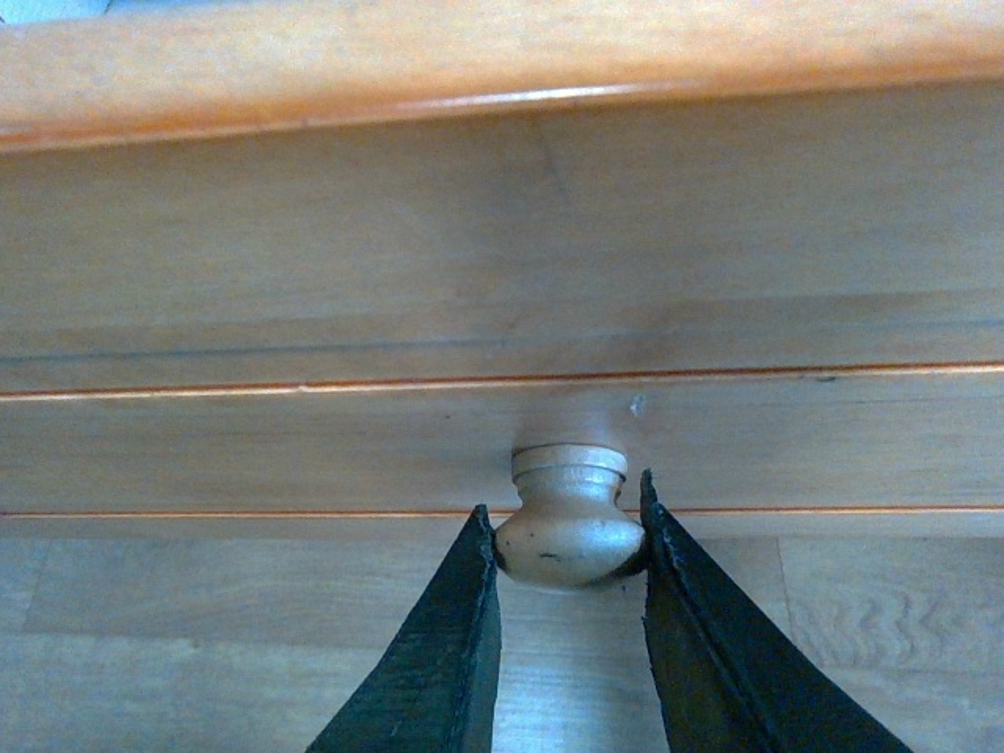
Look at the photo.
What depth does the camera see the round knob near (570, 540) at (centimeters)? 8.5 centimeters
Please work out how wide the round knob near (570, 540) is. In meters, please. 0.016 meters
